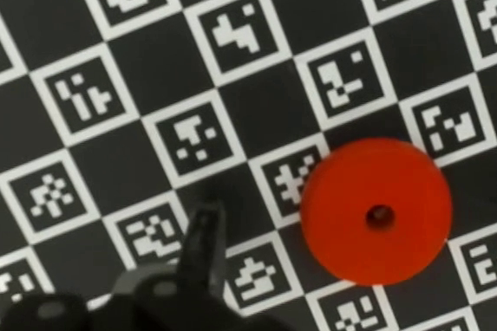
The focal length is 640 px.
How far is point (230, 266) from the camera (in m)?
0.17
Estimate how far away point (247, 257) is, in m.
0.17
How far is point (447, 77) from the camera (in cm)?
15.5
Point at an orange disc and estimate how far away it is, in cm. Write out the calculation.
Position in the image: (376, 200)
Opposite edges: (301, 211), (451, 211)
Size in the image = 451 − 301 = 150 px
True size ≈ 3.6 cm
Depth = focal length × true size / size in the image = 640 × 3.6 / 150 = 15.4 cm
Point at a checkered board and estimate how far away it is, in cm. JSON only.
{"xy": [71, 20], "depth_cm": 14.9}
